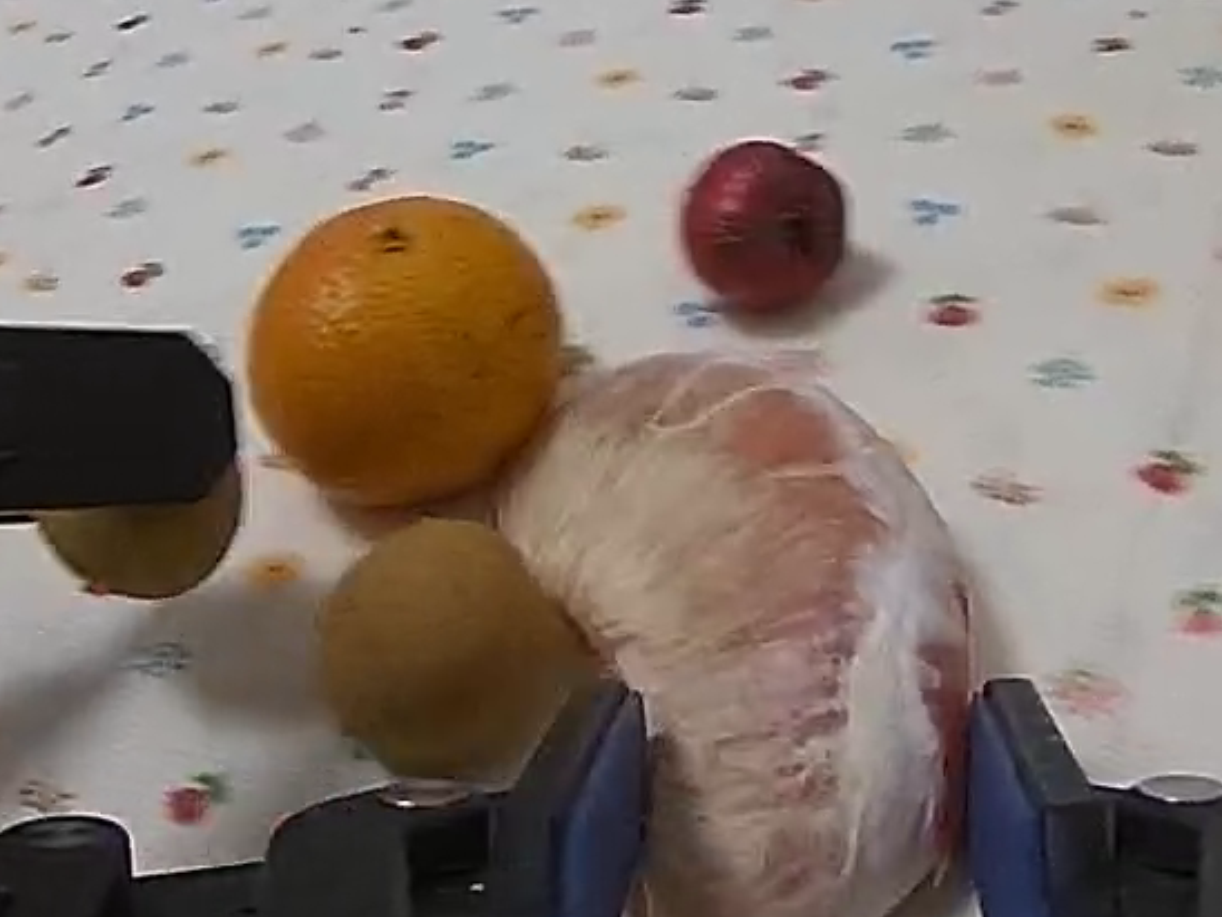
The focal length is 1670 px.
Question: Jaw opening for the small red fruit at [765, 224]?
Answer: 2.4 cm.

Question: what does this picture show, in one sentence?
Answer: a robot-style gripper is positioned around a large pale pink piece of fruit, with an orange and some other round fruits nearby on a patterned white cloth.

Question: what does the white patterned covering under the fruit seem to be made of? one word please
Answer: fabric

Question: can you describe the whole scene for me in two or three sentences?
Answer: a gripper with blue-lined jaws is around a big pale pink, plastic-wrapped-looking piece of fruit on a white cloth with a small colorful fruit pattern. an orange and a brownish round fruit sit to its left, and a small dark red fruit is behind it. another brownish fruit is partly hidden behind a black part at the left edge.

